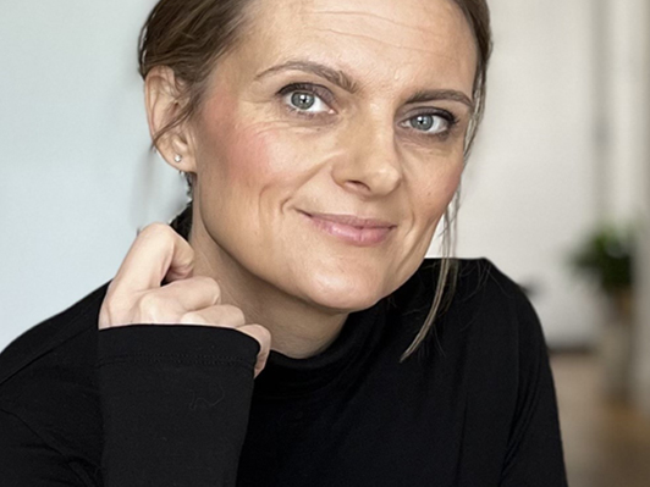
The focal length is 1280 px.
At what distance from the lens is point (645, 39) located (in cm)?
624

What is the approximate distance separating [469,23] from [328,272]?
0.69ft

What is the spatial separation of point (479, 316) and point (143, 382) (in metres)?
0.41

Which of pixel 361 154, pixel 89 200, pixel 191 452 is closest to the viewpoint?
pixel 191 452

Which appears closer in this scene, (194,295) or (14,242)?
(194,295)

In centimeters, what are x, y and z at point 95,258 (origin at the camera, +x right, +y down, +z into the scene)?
(-46, 3, 258)

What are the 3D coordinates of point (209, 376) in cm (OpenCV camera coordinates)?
(-6, 7, 70)

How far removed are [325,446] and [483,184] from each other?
5.79 m

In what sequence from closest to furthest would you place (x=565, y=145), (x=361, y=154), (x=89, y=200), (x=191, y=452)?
(x=191, y=452) < (x=361, y=154) < (x=89, y=200) < (x=565, y=145)

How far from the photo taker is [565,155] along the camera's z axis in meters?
6.71

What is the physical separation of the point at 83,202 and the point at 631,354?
3.66 m

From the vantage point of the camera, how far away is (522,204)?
265 inches

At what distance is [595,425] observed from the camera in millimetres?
5082

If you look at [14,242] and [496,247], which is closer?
[14,242]

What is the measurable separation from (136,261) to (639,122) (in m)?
5.84

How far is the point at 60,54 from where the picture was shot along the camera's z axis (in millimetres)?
2525

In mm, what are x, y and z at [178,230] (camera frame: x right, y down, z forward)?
(-117, -11, 1033)

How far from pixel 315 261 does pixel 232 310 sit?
0.41ft

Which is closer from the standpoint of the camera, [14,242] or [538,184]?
[14,242]

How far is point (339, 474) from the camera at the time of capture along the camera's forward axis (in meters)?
0.94

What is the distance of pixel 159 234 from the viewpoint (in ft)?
2.66

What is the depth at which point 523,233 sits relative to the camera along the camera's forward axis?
6.78m

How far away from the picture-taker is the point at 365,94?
836 mm
